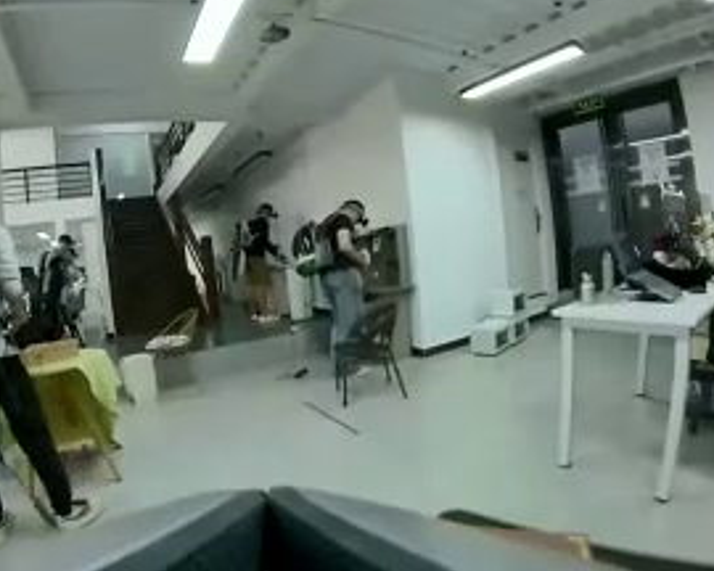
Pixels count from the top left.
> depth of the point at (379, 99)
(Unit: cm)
Approx. 394.1 cm.
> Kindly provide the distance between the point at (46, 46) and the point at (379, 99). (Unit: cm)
Approx. 305.1 cm.
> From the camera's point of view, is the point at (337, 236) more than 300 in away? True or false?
False.
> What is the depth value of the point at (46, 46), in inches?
Approx. 80.2 in.
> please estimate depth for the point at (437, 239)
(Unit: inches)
Approx. 156.6 in.
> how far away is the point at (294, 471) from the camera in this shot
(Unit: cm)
Approx. 194.8 cm.
